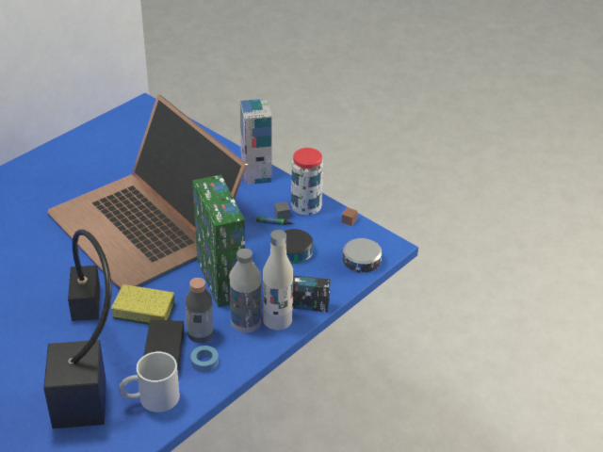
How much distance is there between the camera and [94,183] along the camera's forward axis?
2419 millimetres

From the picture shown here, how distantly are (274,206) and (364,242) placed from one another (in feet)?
0.80

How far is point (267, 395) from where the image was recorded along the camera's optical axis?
9.893 feet

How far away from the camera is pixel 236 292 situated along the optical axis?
1979 mm

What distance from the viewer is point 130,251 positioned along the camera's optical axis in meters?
2.21

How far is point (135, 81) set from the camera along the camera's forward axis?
2.69 metres

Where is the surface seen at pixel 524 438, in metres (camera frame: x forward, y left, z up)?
(2.911, -0.649, -0.619)

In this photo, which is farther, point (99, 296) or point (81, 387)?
point (99, 296)

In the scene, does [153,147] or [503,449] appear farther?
[503,449]

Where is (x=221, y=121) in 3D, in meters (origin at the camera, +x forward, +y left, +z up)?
(4.146, 0.330, 0.436)

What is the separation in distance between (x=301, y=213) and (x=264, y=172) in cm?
15.7

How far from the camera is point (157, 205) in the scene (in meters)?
2.34

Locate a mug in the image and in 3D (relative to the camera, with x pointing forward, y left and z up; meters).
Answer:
(154, 391), at (1.842, 0.270, -0.305)

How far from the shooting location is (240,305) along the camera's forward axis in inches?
78.62

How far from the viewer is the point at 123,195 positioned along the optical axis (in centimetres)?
236.5

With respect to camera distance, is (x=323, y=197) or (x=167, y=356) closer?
(x=167, y=356)

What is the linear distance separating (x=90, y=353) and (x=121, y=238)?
459 mm

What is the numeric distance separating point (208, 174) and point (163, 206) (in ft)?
0.56
